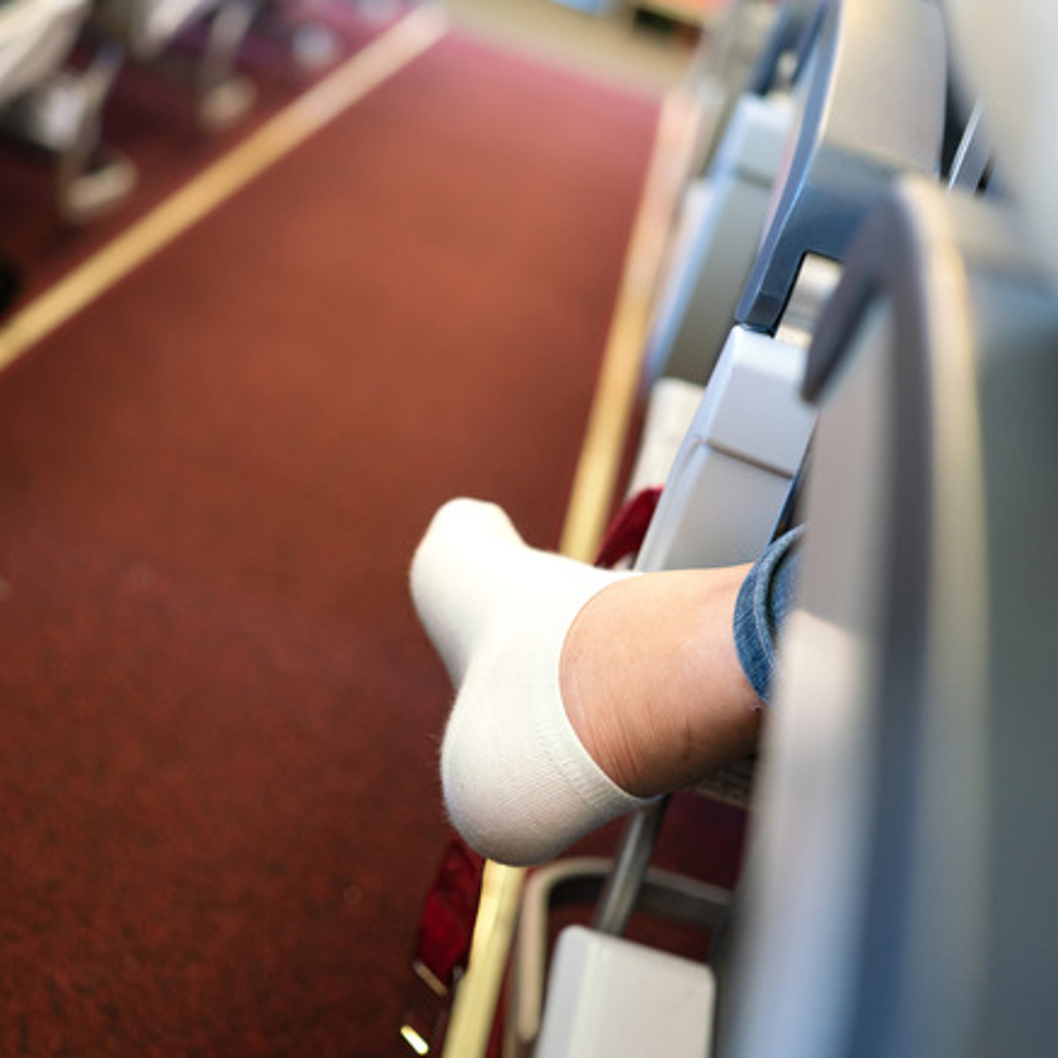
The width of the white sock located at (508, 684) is 0.103 metres.
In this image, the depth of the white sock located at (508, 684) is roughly 1.071 metres.
